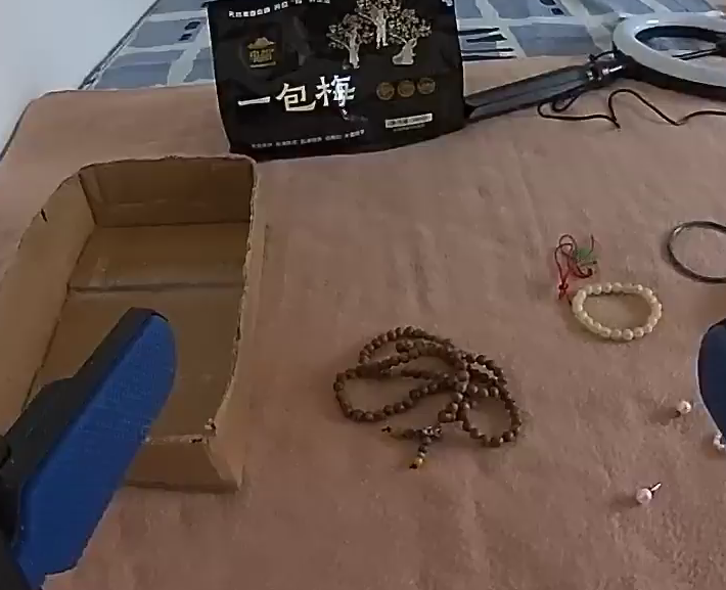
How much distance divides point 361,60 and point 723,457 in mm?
454

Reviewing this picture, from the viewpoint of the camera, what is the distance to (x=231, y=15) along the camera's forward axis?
1.734 feet

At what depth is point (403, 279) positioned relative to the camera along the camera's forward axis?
463 mm

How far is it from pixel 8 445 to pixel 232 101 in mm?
519

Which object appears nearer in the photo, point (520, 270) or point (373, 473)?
point (373, 473)

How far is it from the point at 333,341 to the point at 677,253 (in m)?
0.267

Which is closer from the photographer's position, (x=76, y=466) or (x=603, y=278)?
(x=76, y=466)

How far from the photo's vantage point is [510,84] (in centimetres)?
61.1

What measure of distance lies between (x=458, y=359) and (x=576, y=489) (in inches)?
4.33

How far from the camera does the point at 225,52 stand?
0.539 metres

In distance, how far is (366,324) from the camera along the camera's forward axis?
433 mm

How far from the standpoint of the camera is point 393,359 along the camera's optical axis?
0.402m

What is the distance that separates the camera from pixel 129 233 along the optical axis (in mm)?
511

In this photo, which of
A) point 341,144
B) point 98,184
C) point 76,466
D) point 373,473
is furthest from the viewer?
point 341,144

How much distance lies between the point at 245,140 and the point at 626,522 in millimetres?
457

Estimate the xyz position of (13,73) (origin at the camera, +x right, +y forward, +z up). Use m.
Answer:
(-0.430, 0.645, 0.237)

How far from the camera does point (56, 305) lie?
0.449 meters

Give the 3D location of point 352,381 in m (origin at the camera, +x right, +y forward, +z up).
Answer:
(-0.007, 0.400, -0.056)

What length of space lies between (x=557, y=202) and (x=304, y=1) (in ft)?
0.960

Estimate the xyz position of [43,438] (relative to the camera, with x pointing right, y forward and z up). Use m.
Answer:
(-0.047, 0.083, -0.023)

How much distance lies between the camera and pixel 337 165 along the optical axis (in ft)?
1.891

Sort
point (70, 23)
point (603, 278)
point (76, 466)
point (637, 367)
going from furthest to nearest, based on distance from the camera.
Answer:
point (70, 23) → point (603, 278) → point (637, 367) → point (76, 466)

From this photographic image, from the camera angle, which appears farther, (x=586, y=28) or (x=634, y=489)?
(x=586, y=28)
